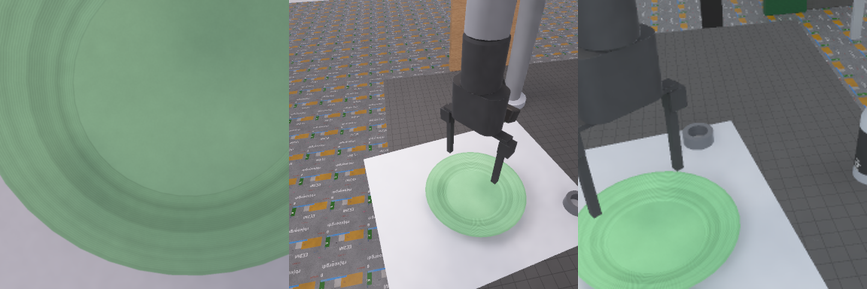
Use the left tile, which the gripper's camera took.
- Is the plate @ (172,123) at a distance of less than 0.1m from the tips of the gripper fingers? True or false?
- true
